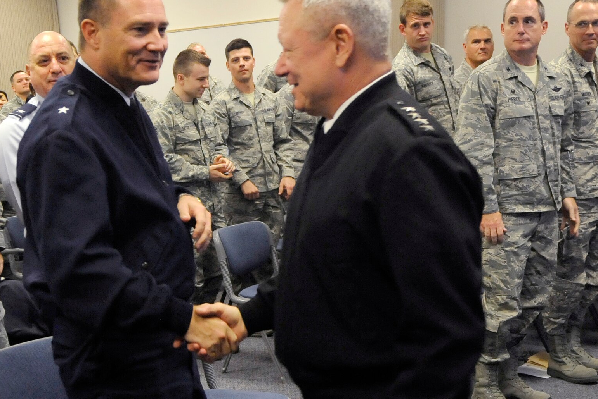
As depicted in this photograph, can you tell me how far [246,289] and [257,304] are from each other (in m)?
2.27

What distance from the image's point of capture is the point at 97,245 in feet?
4.53

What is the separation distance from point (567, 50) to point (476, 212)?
2.91 meters

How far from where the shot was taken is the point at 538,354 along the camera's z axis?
3897 millimetres

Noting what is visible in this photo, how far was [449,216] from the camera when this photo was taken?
107 centimetres

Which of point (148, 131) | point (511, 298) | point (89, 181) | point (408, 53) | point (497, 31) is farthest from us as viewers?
point (497, 31)

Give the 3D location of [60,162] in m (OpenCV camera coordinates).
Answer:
(-0.48, -0.08, 1.39)

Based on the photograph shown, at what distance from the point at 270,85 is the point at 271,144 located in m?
1.17

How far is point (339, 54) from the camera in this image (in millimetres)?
1235

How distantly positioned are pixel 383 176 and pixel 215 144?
351 cm

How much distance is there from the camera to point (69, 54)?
2.78 meters

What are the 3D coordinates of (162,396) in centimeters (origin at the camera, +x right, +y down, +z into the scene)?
(-31, 44, 154)

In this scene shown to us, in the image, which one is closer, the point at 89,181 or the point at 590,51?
the point at 89,181

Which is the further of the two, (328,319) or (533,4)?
(533,4)

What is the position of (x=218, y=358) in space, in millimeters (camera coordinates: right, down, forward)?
(-191, 378, 1629)

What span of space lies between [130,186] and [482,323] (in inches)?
31.1

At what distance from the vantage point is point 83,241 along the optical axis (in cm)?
136

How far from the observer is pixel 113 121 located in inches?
61.0

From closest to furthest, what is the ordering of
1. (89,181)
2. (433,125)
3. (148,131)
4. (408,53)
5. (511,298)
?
(433,125)
(89,181)
(148,131)
(511,298)
(408,53)

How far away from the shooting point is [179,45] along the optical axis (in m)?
8.16

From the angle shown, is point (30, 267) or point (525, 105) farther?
point (525, 105)

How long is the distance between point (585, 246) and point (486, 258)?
743 mm

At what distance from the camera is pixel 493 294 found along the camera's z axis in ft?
10.4
